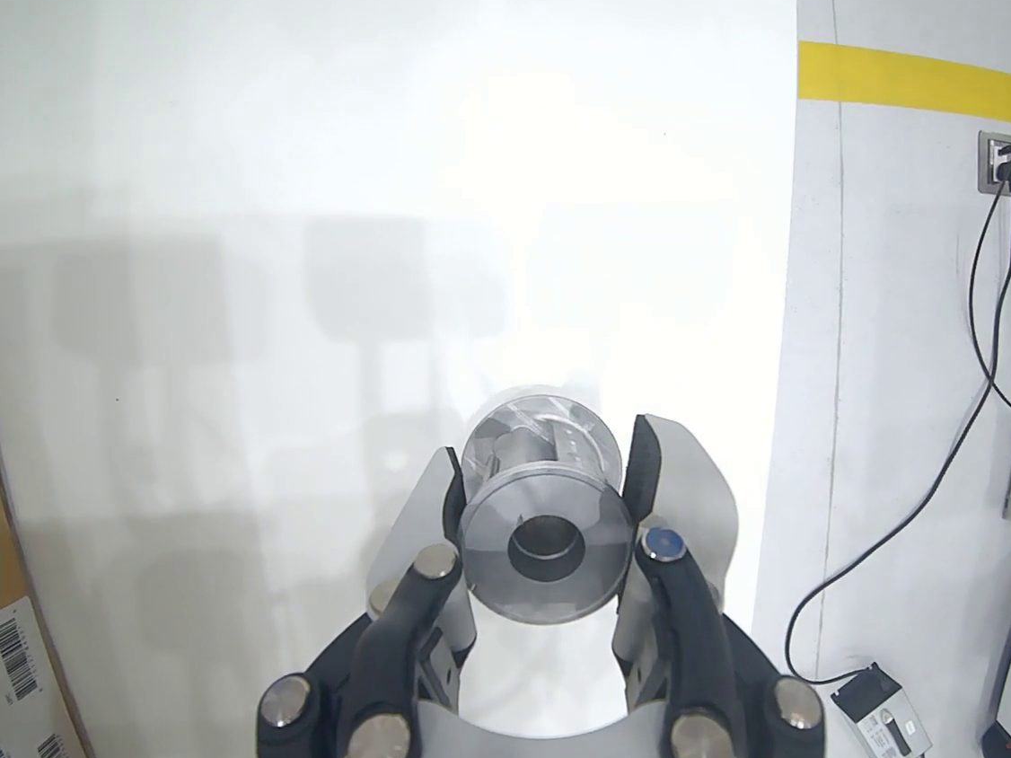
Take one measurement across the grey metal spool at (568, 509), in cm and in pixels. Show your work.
Real size ≈ 3.7 cm
Endpoints: (464, 509), (626, 509)
Size in pixels = 626 − 464 = 162 px
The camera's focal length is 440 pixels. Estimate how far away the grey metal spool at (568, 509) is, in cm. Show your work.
Depth = focal length × real size / size in pixels = 440 × 3.7 / 162 = 10.0 cm
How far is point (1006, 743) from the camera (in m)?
0.918
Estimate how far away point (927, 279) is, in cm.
76.6
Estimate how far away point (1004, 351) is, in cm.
80.6
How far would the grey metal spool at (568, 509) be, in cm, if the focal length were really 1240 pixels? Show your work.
Depth = focal length × real size / size in pixels = 1240 × 3.7 / 162 = 28.3 cm
